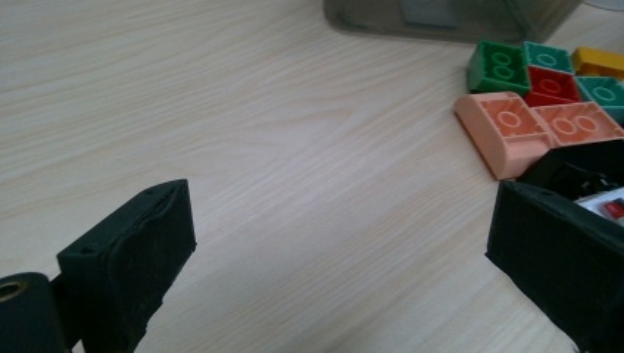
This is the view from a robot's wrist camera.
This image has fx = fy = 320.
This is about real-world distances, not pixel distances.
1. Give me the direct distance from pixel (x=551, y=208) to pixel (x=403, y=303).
A straight line from pixel (x=551, y=208) to pixel (x=403, y=303) would be 9.8 cm long.
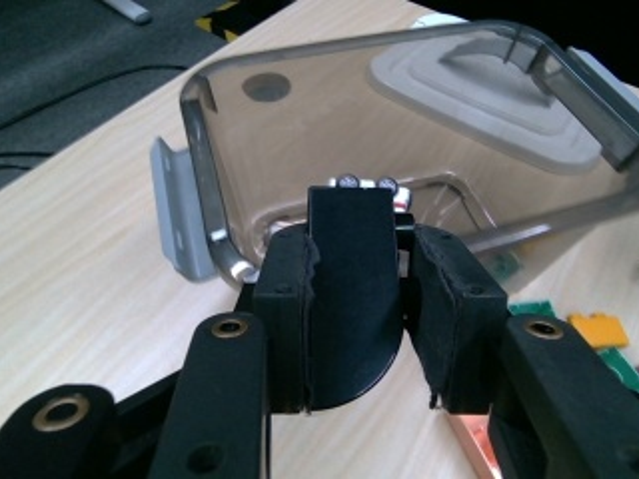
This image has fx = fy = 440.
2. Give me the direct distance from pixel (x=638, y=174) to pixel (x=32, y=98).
A straight line from pixel (x=638, y=174) to pixel (x=32, y=98) would be 163.5 cm long.
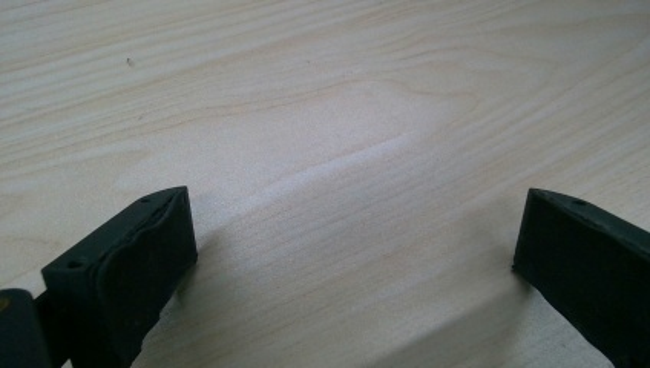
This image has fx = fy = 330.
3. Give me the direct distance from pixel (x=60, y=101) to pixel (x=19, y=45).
A straight line from pixel (x=60, y=101) to pixel (x=19, y=45) would be 4.0 cm long.
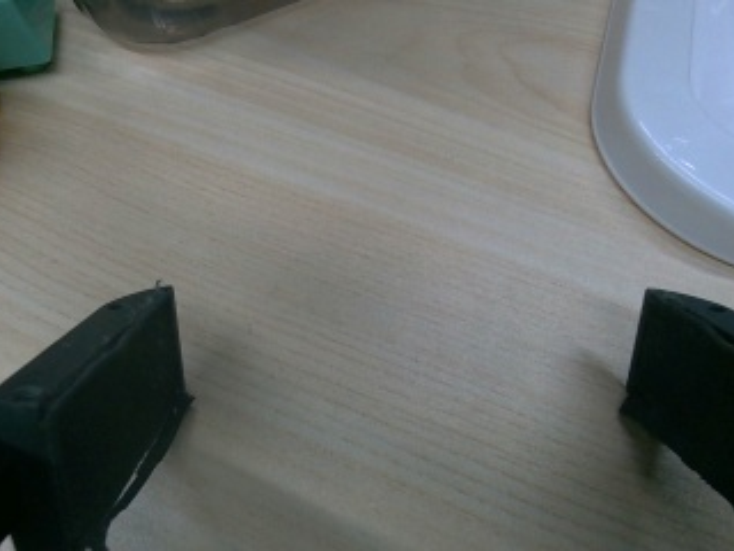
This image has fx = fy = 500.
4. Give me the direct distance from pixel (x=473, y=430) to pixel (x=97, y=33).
A straight line from pixel (x=473, y=430) to pixel (x=97, y=33) would be 15.4 cm long.
